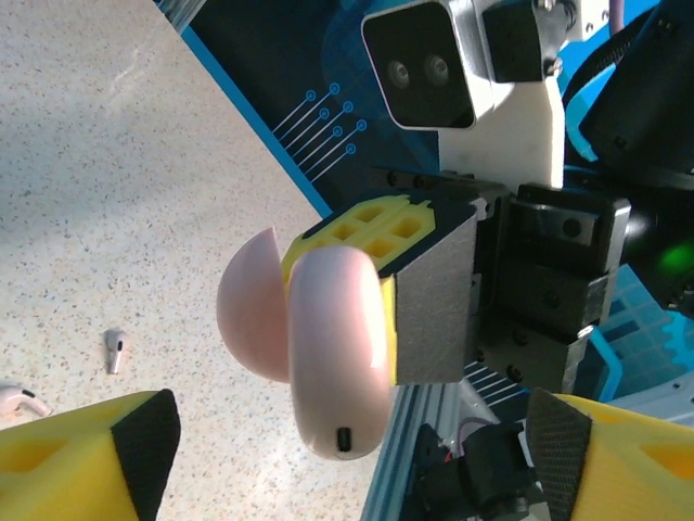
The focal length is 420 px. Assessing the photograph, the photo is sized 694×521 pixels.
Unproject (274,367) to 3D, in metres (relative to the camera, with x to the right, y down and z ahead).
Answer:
(-0.016, 0.025, 0.097)

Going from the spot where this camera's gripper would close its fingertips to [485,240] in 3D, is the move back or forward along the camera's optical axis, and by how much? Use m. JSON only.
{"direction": "forward", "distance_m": 0.049}

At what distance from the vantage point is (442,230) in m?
0.122

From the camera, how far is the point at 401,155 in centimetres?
69.3

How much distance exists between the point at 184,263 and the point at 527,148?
0.359 meters

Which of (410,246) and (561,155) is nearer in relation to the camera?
(410,246)

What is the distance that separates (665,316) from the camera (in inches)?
25.95

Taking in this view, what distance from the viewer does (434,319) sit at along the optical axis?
0.410ft

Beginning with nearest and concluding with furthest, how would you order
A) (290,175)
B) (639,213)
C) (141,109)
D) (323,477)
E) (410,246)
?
(410,246), (639,213), (323,477), (141,109), (290,175)

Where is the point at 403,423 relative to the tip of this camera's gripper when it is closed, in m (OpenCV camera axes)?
(0.075, 0.184, 0.469)

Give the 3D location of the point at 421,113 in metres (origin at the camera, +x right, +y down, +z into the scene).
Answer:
(0.027, -0.053, 0.151)

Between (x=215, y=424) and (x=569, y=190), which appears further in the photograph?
(x=215, y=424)

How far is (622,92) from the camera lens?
0.537ft

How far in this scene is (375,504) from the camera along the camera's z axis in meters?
0.443

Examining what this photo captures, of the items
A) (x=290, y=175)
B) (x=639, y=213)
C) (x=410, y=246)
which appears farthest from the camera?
(x=290, y=175)

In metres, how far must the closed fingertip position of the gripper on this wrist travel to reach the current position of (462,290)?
0.056

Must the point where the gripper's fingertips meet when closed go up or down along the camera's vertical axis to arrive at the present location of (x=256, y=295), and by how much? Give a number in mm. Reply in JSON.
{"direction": "up", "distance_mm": 26}

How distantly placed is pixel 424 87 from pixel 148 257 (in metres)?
0.330

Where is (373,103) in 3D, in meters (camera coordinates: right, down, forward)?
(0.043, -0.251, 0.679)

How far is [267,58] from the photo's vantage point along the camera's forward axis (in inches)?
27.81

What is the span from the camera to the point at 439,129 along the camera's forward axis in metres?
0.152

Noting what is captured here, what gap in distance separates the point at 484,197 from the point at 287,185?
0.560 m

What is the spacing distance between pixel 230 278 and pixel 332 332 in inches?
1.29

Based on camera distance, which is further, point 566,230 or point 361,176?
point 361,176

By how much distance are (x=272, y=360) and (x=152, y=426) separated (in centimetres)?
2.7

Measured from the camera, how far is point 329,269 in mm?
90

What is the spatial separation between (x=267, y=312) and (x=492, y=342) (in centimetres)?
9.2
